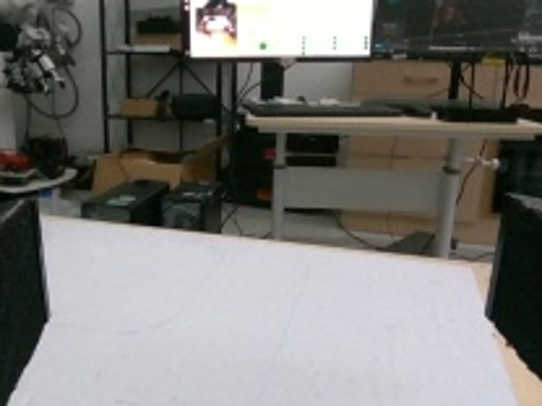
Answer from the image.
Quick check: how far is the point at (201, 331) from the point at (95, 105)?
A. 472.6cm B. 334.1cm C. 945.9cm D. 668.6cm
B. 334.1cm

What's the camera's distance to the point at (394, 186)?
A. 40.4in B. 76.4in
B. 76.4in

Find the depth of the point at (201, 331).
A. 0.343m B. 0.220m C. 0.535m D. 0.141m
A. 0.343m

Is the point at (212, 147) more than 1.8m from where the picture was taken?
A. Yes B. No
A. Yes

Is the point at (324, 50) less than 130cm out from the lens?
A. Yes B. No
B. No

